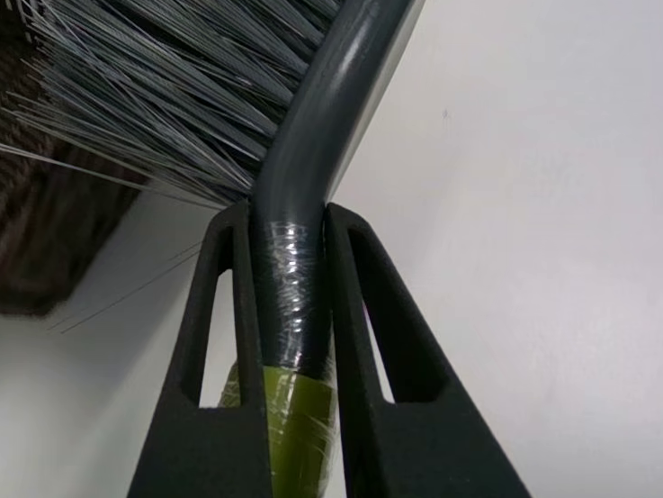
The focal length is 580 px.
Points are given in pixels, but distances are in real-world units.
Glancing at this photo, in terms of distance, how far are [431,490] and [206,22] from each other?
0.110 meters

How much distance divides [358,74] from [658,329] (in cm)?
20.5

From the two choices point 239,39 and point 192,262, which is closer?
point 239,39

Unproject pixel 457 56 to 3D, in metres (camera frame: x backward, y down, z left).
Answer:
(-0.325, -0.104, -0.066)

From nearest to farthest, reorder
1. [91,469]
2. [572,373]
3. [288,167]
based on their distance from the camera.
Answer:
[288,167]
[91,469]
[572,373]

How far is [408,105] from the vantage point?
31.2cm

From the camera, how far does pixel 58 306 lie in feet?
0.858

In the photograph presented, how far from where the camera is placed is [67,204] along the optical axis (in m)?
0.217

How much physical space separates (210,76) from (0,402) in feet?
0.655

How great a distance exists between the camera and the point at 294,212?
0.393ft

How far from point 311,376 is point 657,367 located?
206mm

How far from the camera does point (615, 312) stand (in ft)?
0.884

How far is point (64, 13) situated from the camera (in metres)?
0.128

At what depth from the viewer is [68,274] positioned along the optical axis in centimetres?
25.0

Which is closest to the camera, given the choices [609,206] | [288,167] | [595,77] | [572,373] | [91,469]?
[288,167]

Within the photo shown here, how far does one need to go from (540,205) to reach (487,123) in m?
0.051

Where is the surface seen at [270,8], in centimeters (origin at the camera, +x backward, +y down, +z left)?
(-13.3, -5.5, 1.4)

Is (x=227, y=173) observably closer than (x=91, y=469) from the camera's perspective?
Yes

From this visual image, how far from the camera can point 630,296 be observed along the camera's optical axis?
27.2cm

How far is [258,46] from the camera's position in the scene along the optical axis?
13.2 cm

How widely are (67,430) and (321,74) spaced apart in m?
0.200

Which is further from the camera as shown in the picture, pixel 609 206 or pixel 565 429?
pixel 609 206

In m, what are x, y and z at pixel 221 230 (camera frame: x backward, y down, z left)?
(-0.113, -0.004, 0.022)
